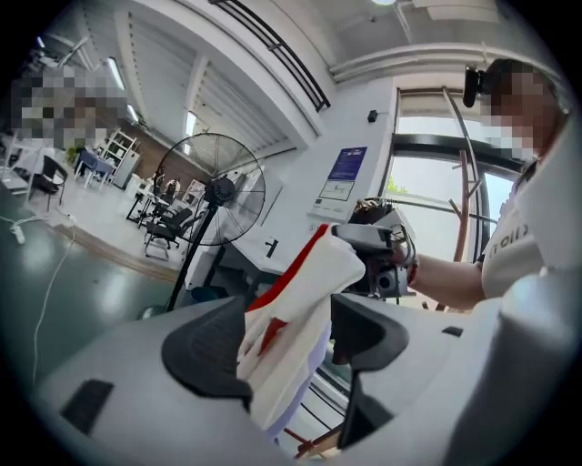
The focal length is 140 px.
**Question:** From where this photo was taken, how far away is pixel x=278, y=207? [meters] Just the number.
**Answer:** 1.68

**Question:** Pixel x=274, y=197 is how far from pixel x=289, y=156? [meters] Just the number.
**Answer:** 0.87

**Question:** which one is more distant pixel x=274, y=197 or pixel x=331, y=158
**Answer:** pixel x=274, y=197

